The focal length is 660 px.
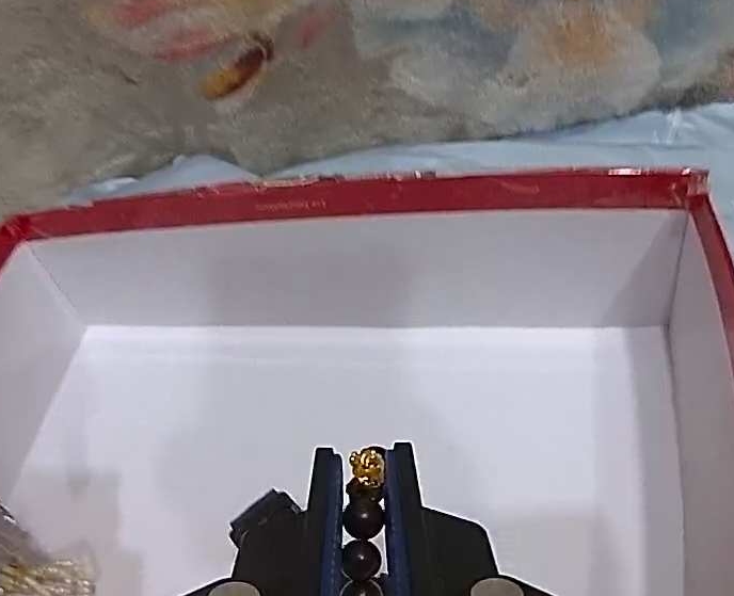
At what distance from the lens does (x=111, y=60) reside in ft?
1.140

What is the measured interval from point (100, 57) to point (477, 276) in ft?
0.819

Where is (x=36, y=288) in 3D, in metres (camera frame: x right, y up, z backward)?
(-0.179, 0.006, -0.327)

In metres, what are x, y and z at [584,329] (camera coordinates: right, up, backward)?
(0.099, -0.014, -0.290)

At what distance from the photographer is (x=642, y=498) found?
0.765ft

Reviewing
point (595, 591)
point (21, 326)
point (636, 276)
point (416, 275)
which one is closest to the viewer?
point (595, 591)

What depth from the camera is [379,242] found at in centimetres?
27.3

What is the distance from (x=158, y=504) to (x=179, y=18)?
0.806ft

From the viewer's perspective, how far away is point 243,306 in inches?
12.75

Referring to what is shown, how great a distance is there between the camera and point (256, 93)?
14.41 inches

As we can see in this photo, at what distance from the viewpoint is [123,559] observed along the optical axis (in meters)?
0.264

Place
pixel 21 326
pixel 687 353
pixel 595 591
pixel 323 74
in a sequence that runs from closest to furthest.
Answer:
pixel 595 591
pixel 687 353
pixel 21 326
pixel 323 74

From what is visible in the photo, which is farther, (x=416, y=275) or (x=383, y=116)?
(x=383, y=116)

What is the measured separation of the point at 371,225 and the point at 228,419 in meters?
0.116

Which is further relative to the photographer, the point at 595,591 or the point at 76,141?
the point at 76,141

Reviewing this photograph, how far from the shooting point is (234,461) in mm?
287

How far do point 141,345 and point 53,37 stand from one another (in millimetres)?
186

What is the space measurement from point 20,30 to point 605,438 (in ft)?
1.222

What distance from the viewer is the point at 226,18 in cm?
32.1

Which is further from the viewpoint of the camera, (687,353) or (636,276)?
(636,276)

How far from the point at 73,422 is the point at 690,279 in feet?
0.996

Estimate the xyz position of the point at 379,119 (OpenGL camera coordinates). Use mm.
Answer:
(7, 106, -386)

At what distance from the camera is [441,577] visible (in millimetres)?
81
